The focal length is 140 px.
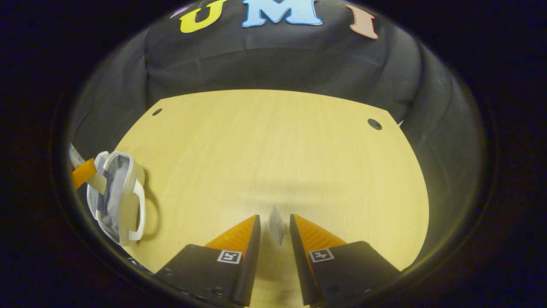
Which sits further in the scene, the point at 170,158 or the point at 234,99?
the point at 234,99

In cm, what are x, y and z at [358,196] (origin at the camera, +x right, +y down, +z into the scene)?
(15.7, 8.1, 21.1)

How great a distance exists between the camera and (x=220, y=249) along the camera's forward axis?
73 millimetres

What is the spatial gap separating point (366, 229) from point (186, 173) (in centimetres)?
37.6

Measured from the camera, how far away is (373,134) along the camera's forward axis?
30.9 cm

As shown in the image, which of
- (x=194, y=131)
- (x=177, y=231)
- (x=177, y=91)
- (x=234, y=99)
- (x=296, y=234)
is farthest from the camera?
(x=177, y=91)

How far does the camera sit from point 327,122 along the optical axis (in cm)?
33.6

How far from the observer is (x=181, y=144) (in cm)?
30.4

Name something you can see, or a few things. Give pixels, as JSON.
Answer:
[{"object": "suitcase", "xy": [115, 196]}]

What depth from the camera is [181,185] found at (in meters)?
0.234

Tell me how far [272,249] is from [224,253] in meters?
0.119

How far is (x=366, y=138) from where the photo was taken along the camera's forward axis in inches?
11.80

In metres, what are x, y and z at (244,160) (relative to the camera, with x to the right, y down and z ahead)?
(-0.059, 0.007, 0.271)

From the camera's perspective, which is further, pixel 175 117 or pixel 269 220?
pixel 175 117

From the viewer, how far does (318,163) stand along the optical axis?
0.260 meters

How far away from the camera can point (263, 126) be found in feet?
1.086

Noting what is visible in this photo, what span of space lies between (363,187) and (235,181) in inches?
9.69

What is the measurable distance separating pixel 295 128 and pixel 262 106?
0.482ft
